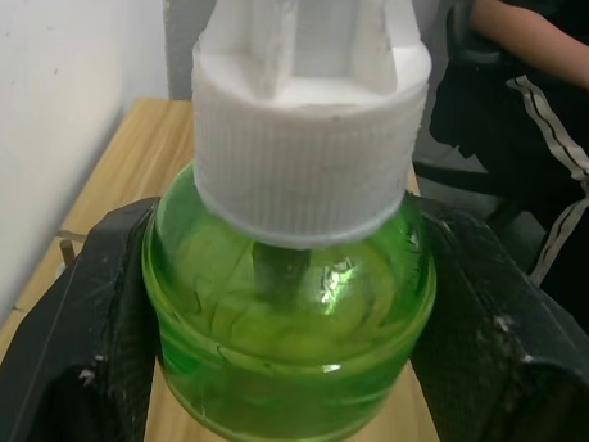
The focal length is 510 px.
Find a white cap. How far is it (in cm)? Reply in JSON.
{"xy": [313, 62], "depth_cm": 5.5}
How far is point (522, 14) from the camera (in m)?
0.80
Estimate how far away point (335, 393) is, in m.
0.07
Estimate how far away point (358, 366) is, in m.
0.06
